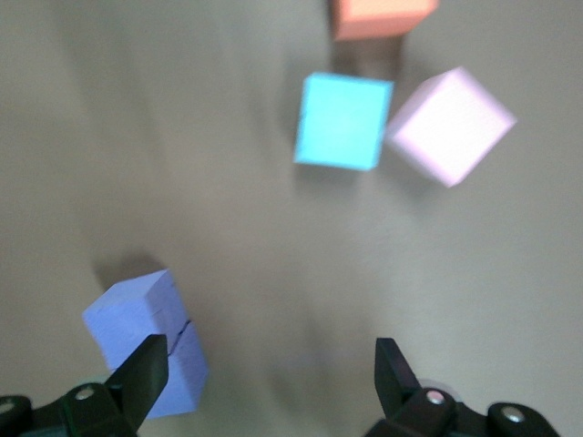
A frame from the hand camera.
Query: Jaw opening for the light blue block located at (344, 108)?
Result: 62mm
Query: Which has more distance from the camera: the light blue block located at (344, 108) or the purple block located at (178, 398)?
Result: The purple block
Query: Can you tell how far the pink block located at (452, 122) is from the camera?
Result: 252mm
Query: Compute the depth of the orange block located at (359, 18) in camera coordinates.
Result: 240mm
